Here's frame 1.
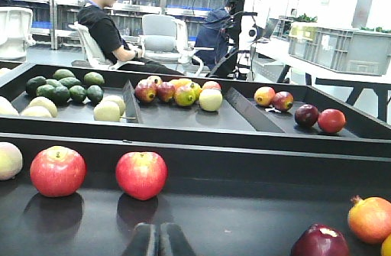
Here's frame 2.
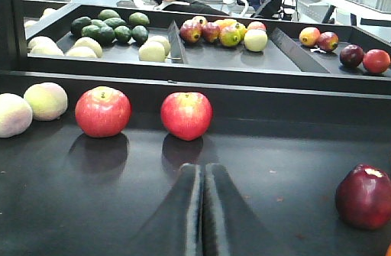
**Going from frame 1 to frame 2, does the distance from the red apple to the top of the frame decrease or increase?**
decrease

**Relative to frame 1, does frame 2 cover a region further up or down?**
down

